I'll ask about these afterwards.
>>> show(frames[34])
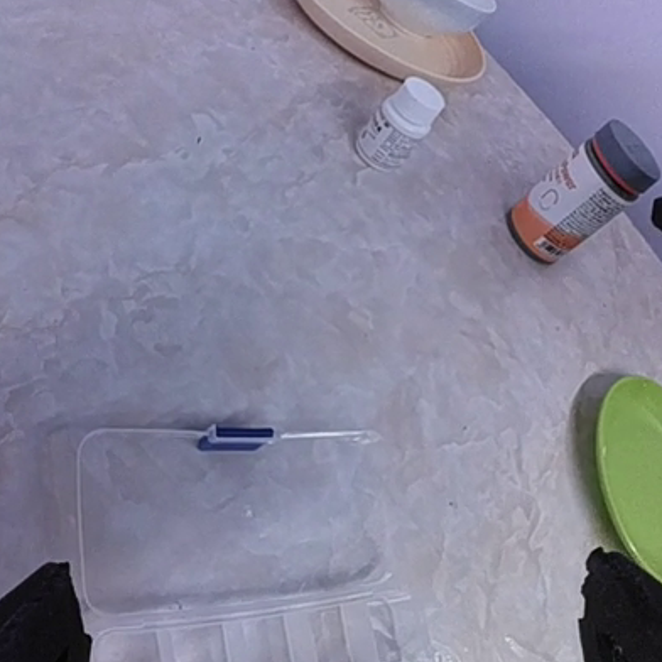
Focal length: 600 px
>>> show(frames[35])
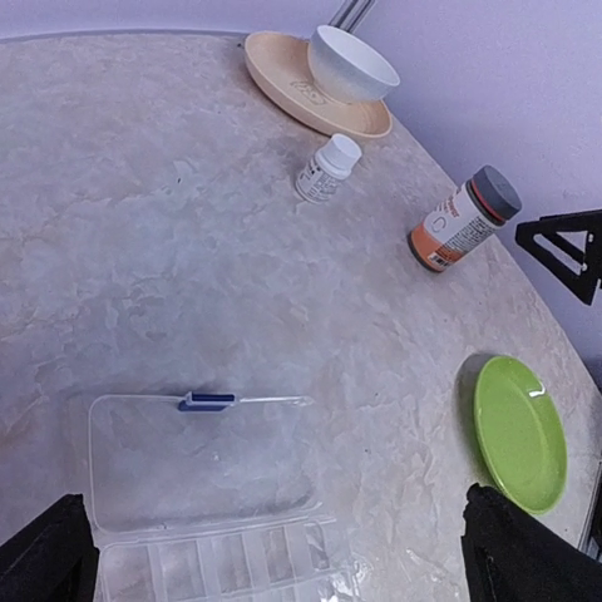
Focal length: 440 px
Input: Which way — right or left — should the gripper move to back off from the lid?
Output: left
